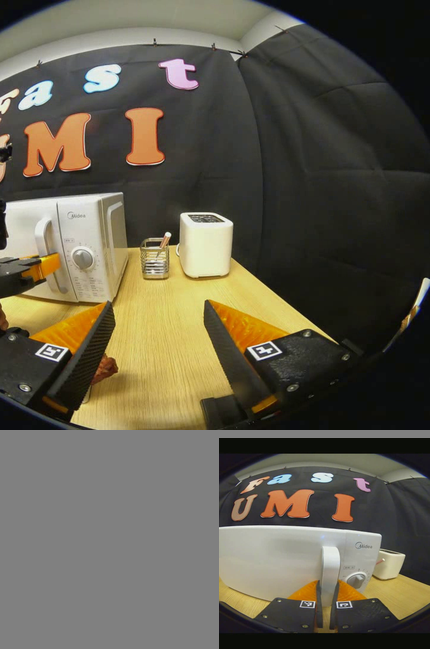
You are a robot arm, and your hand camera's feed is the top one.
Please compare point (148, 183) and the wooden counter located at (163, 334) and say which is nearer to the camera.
the wooden counter located at (163, 334)
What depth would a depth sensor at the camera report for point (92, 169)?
23.7 inches
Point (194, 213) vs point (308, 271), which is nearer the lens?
point (194, 213)
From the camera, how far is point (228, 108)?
30.0 inches
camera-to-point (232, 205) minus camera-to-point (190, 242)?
15.4 inches
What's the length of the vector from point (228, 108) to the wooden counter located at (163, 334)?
37.2 inches
